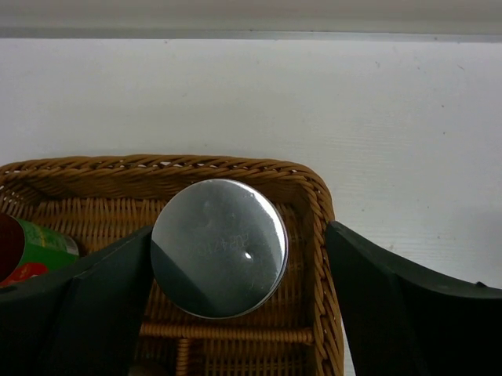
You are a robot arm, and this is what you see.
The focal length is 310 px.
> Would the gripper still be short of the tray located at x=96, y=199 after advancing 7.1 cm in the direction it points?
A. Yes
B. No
A
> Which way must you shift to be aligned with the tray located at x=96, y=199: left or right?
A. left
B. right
A
